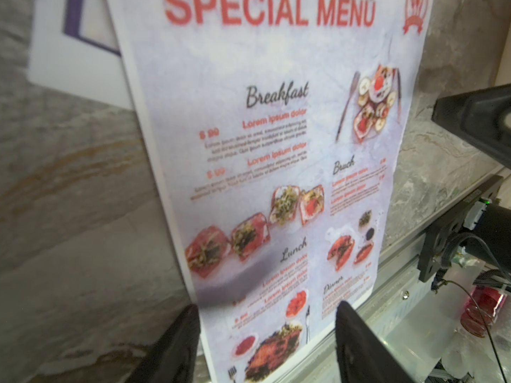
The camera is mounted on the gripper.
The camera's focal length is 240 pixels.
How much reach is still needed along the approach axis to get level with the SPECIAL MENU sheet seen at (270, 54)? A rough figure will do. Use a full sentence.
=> The forward distance from the fingertips along the tool axis to the SPECIAL MENU sheet seen at (270, 54) is 24 mm.
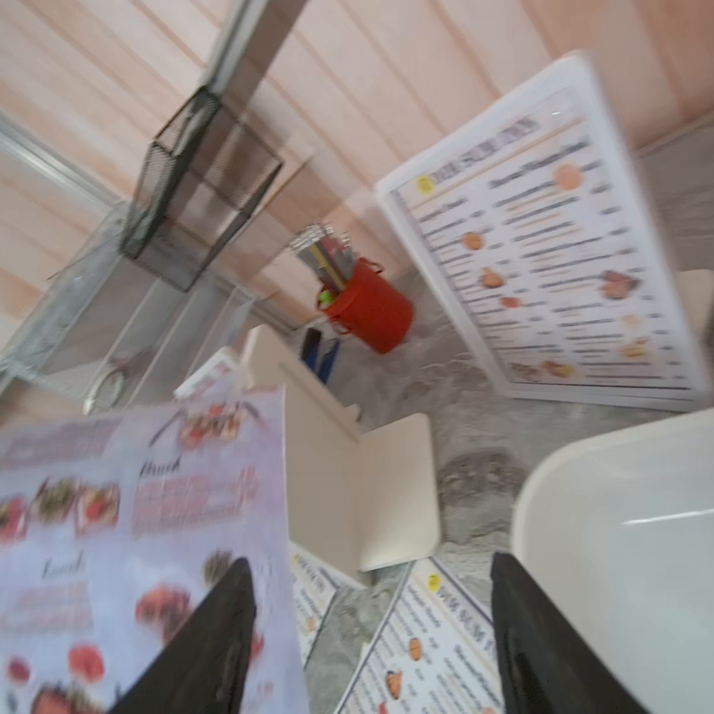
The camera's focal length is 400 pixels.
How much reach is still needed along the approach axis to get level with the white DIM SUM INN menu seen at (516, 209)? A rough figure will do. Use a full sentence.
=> The forward distance from the fingertips along the tool axis to the white DIM SUM INN menu seen at (516, 209) is 203 mm.
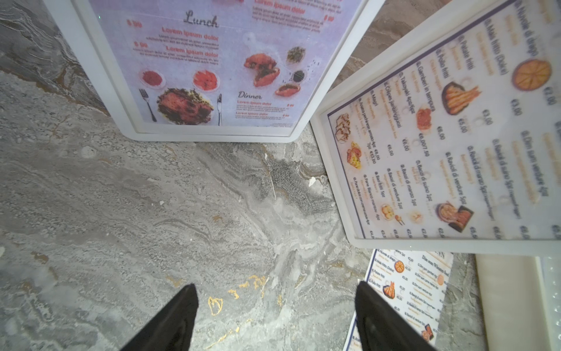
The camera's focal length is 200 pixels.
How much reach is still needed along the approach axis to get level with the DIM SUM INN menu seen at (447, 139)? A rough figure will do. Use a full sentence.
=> The forward distance from the fingertips along the tool axis to the DIM SUM INN menu seen at (447, 139) is 83 mm.
